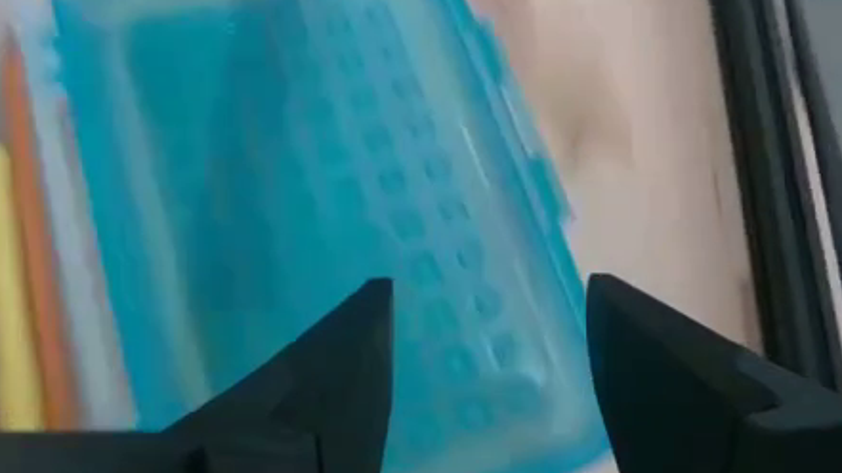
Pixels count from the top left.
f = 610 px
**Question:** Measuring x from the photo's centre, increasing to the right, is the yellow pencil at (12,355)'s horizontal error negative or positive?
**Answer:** negative

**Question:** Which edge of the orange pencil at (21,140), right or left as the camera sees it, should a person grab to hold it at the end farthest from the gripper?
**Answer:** left

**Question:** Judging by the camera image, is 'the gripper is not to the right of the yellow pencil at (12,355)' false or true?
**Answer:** false

